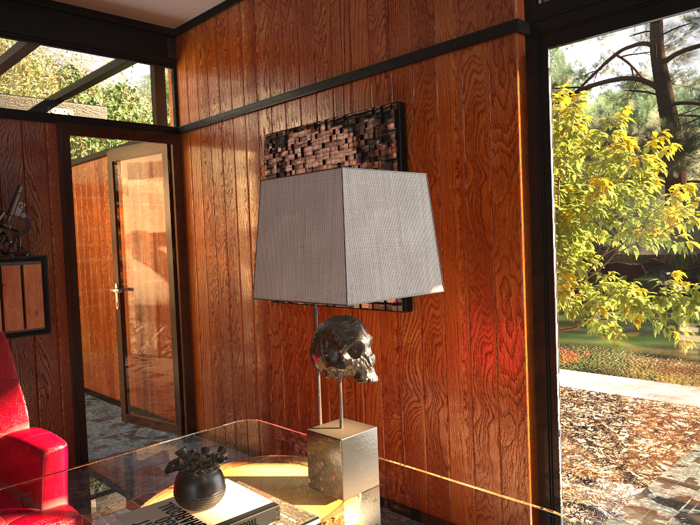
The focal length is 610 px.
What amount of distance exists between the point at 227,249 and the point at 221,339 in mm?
551

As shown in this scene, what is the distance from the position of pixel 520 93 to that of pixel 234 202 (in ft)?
5.99

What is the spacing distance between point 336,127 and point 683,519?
198 cm

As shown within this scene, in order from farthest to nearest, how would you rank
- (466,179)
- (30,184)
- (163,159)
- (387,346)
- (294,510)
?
(163,159), (30,184), (387,346), (466,179), (294,510)

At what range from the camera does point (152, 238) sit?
3990 mm

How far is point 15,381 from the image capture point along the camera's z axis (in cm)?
205

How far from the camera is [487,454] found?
7.65 feet

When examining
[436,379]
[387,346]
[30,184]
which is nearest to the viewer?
[436,379]

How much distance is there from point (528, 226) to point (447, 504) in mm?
1186

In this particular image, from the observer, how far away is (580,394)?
2.14m

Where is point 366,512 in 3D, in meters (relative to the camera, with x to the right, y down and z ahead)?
(0.03, 0.54, 1.30)

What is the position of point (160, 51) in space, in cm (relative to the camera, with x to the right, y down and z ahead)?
(-117, -130, 374)

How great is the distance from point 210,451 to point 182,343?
2701mm

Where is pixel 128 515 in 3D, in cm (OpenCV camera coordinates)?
(-43, 49, 118)

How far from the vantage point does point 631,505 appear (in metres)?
2.03

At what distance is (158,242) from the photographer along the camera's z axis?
396 cm

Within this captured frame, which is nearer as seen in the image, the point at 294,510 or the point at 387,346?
the point at 294,510

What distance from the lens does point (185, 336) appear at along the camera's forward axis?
3.85 m

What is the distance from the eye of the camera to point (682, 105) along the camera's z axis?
1855 millimetres

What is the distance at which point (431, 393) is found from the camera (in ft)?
8.23

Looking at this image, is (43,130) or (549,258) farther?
(43,130)

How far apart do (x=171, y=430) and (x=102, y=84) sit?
2.20 metres

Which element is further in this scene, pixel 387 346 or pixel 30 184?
pixel 30 184
